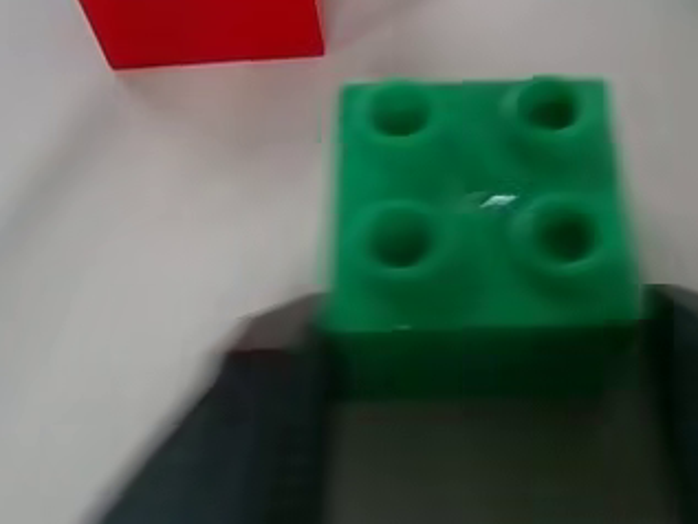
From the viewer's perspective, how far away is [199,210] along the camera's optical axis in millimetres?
120

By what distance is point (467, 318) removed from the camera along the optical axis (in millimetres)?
83

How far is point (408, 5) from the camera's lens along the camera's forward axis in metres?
0.14

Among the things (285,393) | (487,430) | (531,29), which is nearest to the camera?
(285,393)

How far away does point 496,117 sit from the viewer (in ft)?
0.30

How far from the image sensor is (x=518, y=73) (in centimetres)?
12.6

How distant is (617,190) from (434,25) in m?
0.06

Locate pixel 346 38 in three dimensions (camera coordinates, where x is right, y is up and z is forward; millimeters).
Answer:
(0, 34, 133)

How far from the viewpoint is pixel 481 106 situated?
9.1 cm

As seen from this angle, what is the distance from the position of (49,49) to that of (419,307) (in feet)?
0.28

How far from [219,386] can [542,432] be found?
0.04 metres

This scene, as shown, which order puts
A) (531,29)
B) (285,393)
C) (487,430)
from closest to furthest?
(285,393), (487,430), (531,29)

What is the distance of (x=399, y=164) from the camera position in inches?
3.55

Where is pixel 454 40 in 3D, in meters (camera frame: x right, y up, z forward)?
(0.016, 0.033, 0.130)

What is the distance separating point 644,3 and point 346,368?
0.263ft

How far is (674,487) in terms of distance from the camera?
89 millimetres

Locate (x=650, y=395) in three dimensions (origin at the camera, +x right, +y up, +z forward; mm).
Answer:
(35, -15, 98)

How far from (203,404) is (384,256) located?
0.02m

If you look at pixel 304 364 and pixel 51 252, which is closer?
pixel 304 364

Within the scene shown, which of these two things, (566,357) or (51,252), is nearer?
(566,357)

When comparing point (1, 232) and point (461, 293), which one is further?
point (1, 232)

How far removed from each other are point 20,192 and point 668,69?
0.09 metres

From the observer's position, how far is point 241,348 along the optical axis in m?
0.08
